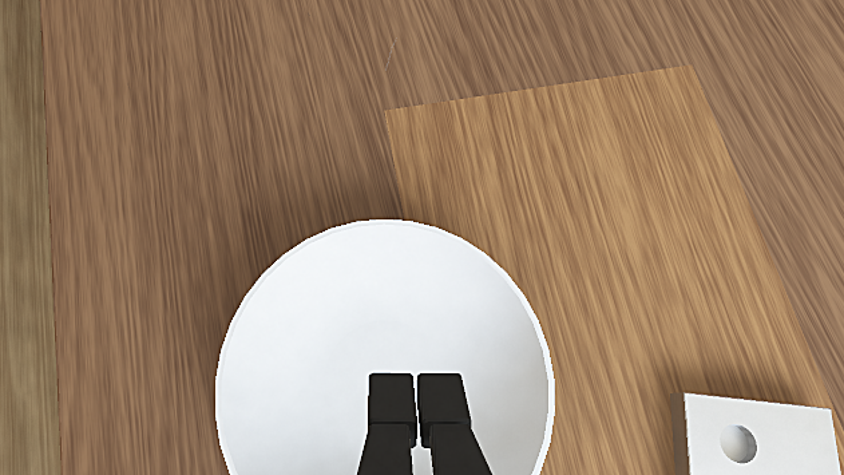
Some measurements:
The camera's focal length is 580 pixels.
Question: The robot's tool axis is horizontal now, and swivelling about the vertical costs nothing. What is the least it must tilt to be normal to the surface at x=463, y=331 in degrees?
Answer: 60°.

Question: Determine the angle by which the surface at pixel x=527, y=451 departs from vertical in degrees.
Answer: 29°.

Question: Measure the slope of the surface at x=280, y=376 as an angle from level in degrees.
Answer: 35°.

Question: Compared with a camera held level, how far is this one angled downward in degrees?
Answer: 73°.

